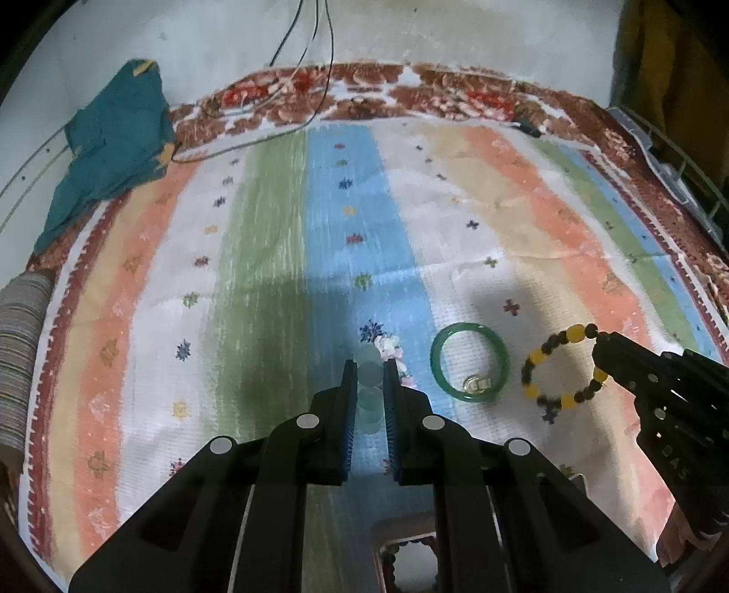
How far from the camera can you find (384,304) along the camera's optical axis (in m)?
0.266

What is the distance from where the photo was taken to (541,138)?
53.0 centimetres

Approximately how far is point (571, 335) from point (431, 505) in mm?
158

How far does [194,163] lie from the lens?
0.433 meters

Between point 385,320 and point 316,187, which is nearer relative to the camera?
point 385,320

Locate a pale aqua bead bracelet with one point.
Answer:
(369, 387)

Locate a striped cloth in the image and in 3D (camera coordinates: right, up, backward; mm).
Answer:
(273, 273), at (-102, 29, -286)

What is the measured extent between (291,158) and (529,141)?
53.7 cm

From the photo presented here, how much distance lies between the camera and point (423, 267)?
0.287 m

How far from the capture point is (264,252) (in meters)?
0.302

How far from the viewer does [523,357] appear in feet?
0.760

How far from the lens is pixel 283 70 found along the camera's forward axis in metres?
0.584

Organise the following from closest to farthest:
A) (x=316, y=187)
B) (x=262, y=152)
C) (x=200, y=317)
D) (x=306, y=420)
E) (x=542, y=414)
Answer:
(x=306, y=420) → (x=542, y=414) → (x=200, y=317) → (x=316, y=187) → (x=262, y=152)

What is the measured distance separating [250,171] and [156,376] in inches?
13.42

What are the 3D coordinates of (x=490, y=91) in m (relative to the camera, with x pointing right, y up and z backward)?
(0.356, 0.613, -0.591)

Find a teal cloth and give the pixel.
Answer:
(113, 145)

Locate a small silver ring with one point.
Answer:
[475,386]

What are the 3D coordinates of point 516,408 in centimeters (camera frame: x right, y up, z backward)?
(12.9, -9.3, -20.7)

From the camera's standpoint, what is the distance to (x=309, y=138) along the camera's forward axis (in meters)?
0.455

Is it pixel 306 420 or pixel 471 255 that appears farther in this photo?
pixel 471 255

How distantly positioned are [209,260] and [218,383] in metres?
0.155

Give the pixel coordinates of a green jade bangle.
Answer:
(469,360)
